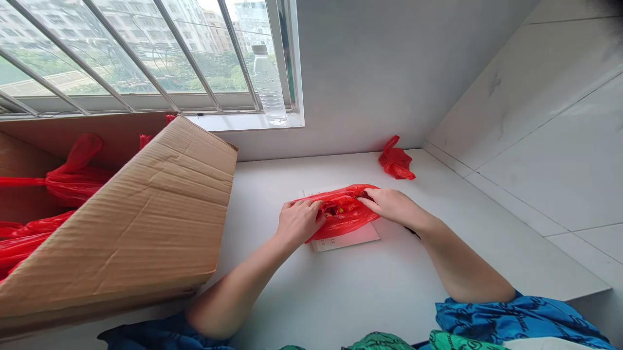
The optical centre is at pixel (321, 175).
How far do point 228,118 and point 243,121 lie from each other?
5.3 centimetres

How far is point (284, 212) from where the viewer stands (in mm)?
321

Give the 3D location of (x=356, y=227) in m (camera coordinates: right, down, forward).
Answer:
(0.075, 0.150, 0.331)

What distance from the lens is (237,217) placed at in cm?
52.7

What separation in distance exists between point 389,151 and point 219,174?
54.3 centimetres

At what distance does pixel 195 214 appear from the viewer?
24.1cm

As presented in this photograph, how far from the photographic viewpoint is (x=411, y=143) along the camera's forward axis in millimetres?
679

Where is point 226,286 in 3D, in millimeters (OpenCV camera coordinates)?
(-138, 216, 223)

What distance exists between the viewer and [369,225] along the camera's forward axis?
1.266 ft

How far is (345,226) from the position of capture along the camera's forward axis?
0.330 m

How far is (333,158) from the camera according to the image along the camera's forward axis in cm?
65.9

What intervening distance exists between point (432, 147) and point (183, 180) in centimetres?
81.5

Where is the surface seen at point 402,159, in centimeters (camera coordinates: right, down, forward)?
(30.3, -7.4, 57.0)

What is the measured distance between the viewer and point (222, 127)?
0.600 m

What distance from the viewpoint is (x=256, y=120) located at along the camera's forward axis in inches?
23.47

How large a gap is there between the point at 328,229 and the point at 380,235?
13.8cm
